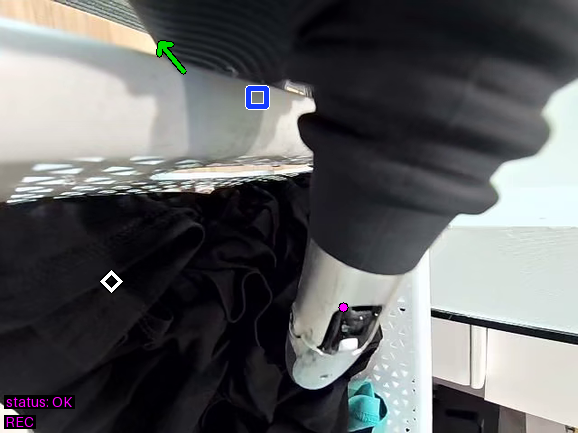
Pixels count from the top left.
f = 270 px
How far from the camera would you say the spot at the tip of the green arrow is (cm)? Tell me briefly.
7.1 centimetres from the camera.
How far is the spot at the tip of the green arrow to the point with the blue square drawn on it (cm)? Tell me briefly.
Just about 2.8 centimetres.
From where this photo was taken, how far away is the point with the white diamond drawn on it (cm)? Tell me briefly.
Its depth is about 12.2 centimetres.
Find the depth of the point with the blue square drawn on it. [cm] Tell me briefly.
Looks like 7.7 centimetres.
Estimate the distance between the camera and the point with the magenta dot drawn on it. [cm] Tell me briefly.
I'd say 8.0 centimetres.
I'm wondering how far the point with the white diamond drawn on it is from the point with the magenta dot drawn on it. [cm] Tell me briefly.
Estimated: 10.5 centimetres.
